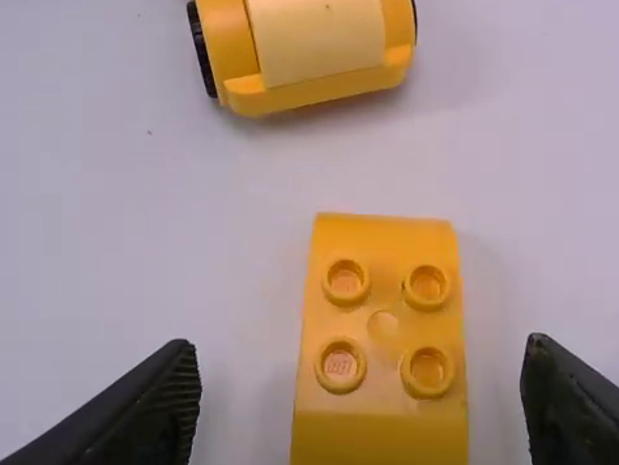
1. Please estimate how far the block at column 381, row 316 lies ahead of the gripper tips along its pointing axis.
0.006 m
